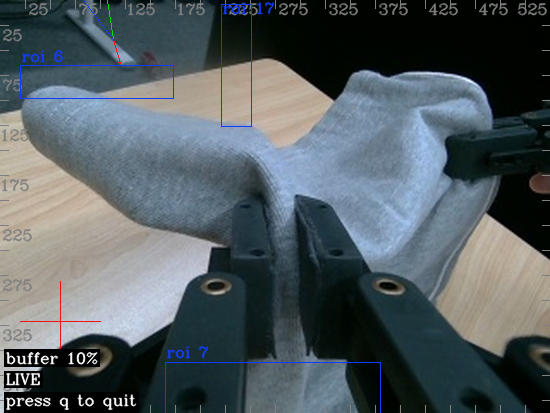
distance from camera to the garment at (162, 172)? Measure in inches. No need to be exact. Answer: 4 in
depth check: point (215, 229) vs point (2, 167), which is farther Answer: point (2, 167)
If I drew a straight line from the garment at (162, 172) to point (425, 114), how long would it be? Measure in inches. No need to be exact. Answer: 6 in
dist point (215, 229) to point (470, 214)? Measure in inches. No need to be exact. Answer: 6 in
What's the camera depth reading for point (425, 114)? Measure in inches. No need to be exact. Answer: 8 in
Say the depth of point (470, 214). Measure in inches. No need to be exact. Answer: 8 in
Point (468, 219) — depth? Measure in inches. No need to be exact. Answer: 8 in
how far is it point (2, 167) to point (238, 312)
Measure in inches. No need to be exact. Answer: 12 in
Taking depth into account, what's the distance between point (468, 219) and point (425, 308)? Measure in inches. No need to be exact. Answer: 7 in
